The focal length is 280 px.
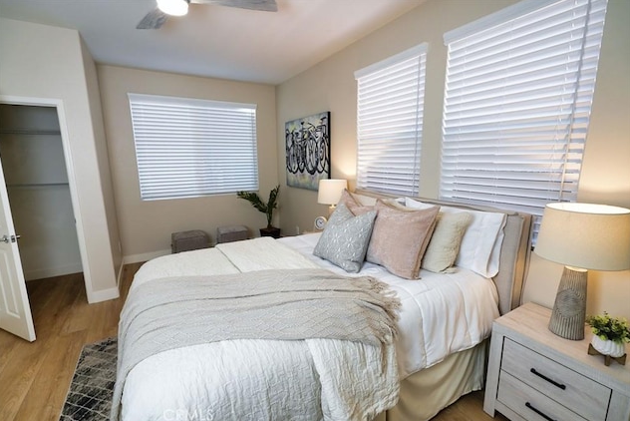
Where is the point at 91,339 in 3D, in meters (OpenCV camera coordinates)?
(-1.85, 1.06, 2.32)

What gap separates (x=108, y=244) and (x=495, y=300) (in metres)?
3.45

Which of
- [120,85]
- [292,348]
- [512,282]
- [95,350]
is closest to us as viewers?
[292,348]

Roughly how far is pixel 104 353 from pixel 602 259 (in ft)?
10.2

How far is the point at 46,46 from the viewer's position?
2.42 m

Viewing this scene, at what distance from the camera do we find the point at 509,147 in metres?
1.77

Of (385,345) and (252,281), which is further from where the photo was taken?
(252,281)

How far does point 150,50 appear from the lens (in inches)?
118

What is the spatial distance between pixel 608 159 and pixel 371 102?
179 cm

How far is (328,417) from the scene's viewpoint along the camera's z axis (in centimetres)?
110

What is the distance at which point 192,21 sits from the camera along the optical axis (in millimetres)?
2374

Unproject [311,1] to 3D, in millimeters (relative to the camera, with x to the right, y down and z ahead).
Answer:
(-26, -1559, 2106)

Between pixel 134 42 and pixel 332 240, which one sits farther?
pixel 134 42

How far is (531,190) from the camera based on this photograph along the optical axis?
169 cm

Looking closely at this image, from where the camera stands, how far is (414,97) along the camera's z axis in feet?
7.60

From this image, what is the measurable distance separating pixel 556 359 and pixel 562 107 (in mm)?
1285

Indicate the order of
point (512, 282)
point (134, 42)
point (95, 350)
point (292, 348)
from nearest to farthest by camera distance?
1. point (292, 348)
2. point (512, 282)
3. point (95, 350)
4. point (134, 42)

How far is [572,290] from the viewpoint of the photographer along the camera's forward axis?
4.39ft

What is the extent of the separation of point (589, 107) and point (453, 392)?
170cm

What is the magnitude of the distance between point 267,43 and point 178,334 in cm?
277

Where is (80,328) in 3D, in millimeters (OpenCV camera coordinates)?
(-2062, 1038, 2473)

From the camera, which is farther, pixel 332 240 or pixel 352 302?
pixel 332 240

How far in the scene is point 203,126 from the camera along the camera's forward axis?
4155 millimetres
